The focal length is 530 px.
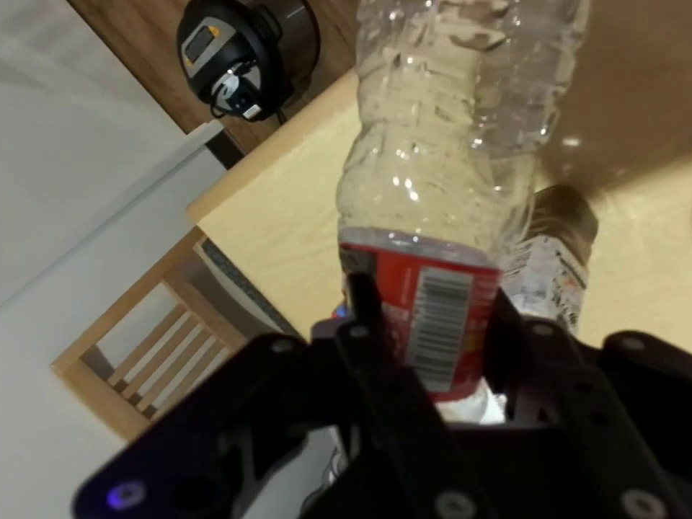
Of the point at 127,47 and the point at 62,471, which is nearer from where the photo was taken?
the point at 62,471

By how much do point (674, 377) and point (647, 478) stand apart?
45 mm

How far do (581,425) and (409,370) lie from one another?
0.103ft

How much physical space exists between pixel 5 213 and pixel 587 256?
137.7 centimetres

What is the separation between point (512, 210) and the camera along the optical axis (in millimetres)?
163

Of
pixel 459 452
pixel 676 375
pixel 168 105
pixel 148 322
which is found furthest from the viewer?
pixel 168 105

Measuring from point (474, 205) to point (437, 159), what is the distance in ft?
0.057

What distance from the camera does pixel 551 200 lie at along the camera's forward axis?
44.4 cm

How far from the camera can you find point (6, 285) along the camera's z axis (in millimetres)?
1262

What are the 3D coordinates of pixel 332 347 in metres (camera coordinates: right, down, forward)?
(-0.003, 0.021, 0.128)

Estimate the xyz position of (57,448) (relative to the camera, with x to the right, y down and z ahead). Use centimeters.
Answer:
(-66.9, 43.9, 120.3)

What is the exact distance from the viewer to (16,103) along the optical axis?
1.406 metres

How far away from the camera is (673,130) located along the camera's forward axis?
0.401m

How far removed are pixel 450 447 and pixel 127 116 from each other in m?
1.743

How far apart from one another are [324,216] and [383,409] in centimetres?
52.6

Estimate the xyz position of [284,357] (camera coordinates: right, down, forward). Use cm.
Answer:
(-1.3, 2.1, 11.5)

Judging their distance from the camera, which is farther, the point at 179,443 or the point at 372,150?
the point at 372,150

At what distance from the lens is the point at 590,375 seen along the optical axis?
10.4cm

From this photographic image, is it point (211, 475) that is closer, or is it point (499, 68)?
point (211, 475)

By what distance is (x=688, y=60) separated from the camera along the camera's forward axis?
369 millimetres

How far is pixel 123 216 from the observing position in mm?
1506

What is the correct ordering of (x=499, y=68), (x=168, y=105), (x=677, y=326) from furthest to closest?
(x=168, y=105), (x=677, y=326), (x=499, y=68)

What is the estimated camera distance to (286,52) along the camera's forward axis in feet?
3.992
